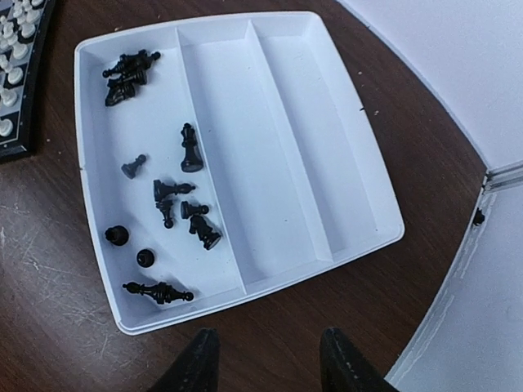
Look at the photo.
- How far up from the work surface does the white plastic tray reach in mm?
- It stands 38 millimeters high.
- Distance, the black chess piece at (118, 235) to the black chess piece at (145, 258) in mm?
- Just about 31 millimeters.
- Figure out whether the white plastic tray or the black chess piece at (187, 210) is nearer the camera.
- The black chess piece.
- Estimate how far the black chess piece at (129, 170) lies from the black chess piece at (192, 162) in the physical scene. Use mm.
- Estimated: 59 millimeters.
